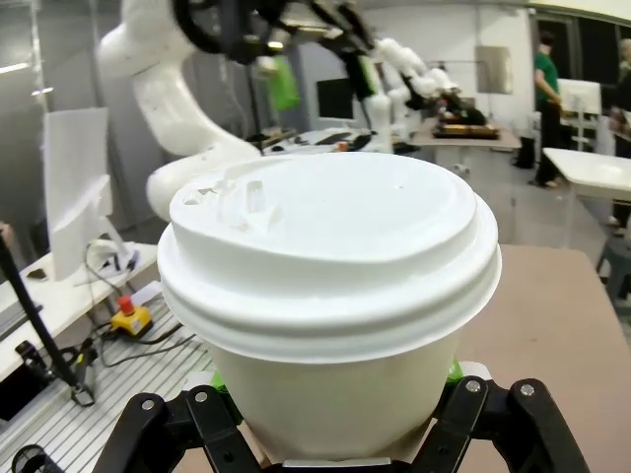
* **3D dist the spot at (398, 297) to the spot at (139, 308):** 0.88 m
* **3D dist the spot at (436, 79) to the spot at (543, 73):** 2.22 m
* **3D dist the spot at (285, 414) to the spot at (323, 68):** 6.03 m
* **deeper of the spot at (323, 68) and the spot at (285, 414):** The spot at (323, 68)
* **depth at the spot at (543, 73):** 2.93 m
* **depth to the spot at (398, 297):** 0.06 m
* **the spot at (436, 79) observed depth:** 1.82 m
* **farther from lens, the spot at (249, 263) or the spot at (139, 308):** The spot at (139, 308)
